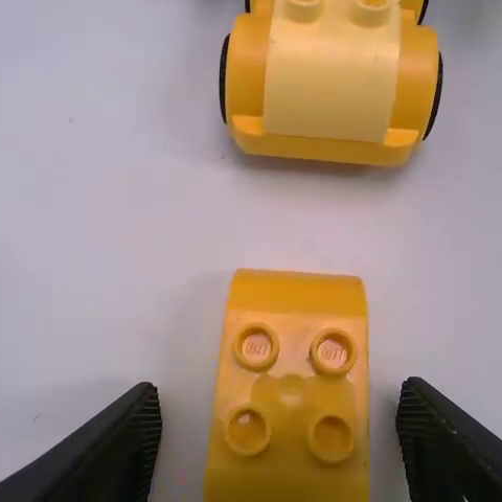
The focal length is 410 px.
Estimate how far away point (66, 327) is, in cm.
11.0
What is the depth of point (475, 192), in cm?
12.6
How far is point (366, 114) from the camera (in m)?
0.103
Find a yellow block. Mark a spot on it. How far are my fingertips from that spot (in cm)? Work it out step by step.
Where the fingertips would meet: at (280, 403), depth ≈ 9.5 cm
Yellow block: at (289, 434), depth ≈ 7.9 cm
Ahead = object depth − fingertip depth = 7.9 − 9.5 = -1.6 cm
Right of the fingertips ≈ 0.2 cm
Down from the fingertips ≈ 0.1 cm
Straight-line distance = √(ahead² + right² + down²) = √((-1.6)² + 0.2² + 0.1²) = 1.6 cm
